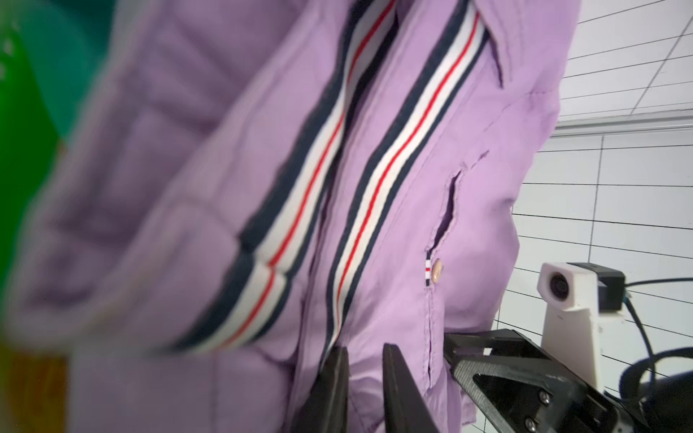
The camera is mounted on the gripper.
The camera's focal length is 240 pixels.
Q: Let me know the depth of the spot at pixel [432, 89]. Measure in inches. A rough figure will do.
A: 3 inches.
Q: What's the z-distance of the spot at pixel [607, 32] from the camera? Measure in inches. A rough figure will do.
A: 14 inches.
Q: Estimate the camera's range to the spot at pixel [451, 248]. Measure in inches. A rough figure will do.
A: 7 inches.
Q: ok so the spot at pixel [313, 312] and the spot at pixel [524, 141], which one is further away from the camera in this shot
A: The spot at pixel [524, 141].
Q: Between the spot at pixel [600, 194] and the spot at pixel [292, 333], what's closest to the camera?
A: The spot at pixel [292, 333].
